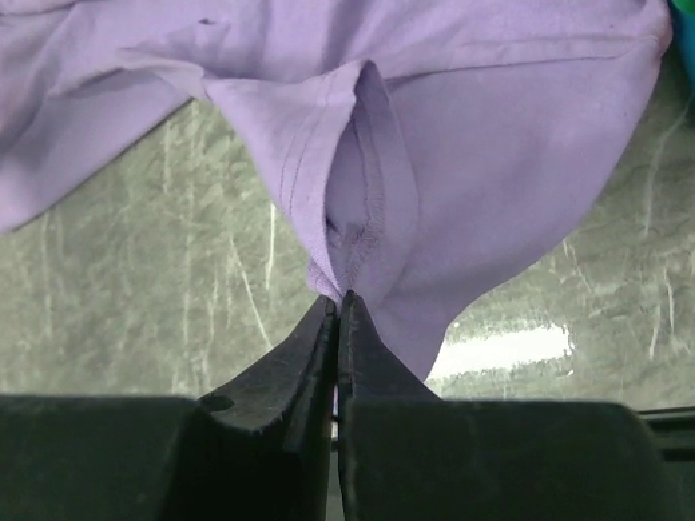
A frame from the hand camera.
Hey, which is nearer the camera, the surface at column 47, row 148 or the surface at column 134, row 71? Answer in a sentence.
The closer one is the surface at column 134, row 71.
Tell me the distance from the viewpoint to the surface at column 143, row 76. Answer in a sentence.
The camera is 397 millimeters from the surface at column 143, row 76.
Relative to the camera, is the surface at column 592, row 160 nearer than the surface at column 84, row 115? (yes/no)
Yes
